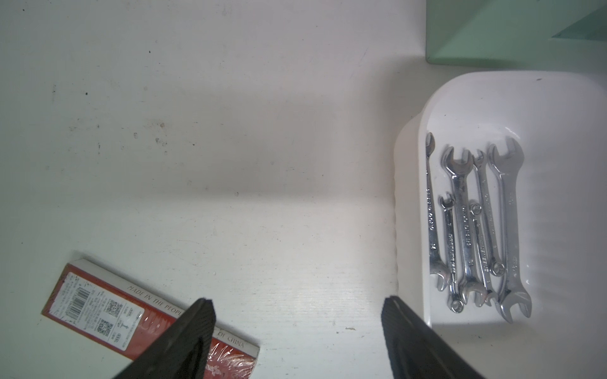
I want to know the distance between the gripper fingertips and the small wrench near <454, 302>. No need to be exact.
0.21 m.
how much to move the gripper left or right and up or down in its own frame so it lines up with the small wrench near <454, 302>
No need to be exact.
Right by 0.16 m, down by 0.11 m.
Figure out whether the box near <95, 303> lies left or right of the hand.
Left.
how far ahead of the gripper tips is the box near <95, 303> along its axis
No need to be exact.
0.06 m.
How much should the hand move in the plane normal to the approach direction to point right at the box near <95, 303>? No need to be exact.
Left by 0.18 m, down by 0.08 m.
